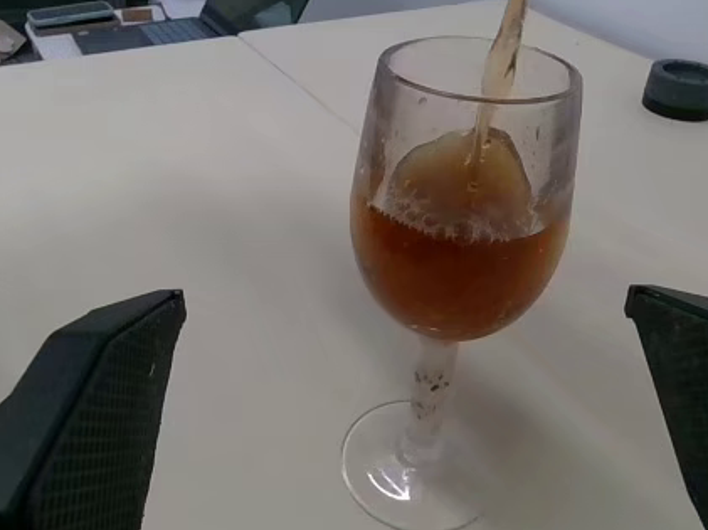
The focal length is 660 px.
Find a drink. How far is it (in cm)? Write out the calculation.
Pixel: (456, 251)
Endpoints: (374, 293), (532, 190)
Apparent span = sqrt((532 - 374)^2 + (293 - 190)^2) = 189 px
Real span ≈ 6.0 cm
Distance = focal length * real span / apparent span = 660 * 6.0 / 189 = 21.0 cm
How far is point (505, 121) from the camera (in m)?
0.18
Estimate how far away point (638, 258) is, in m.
0.41
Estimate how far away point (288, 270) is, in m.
0.39
